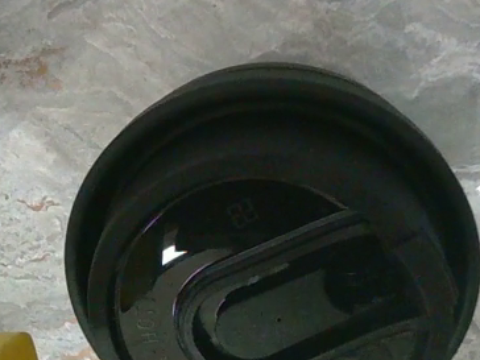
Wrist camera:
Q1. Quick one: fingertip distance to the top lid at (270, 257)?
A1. approx 0.7 inches

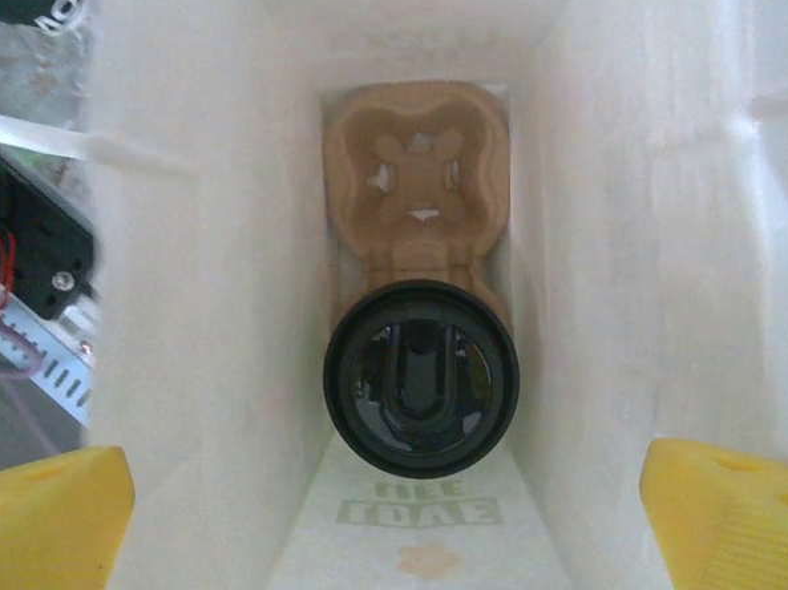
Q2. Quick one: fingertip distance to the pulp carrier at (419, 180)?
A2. approx 10.3 inches

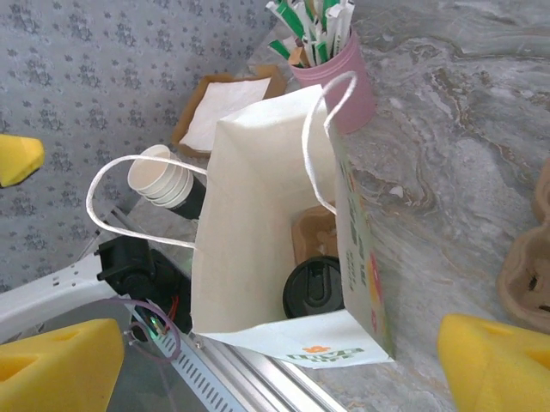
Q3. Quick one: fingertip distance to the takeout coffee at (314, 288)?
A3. approx 10.5 inches

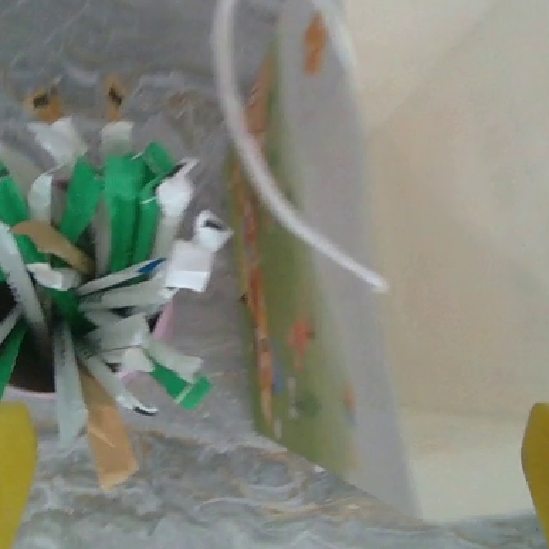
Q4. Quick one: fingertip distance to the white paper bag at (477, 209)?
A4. approx 9.1 inches

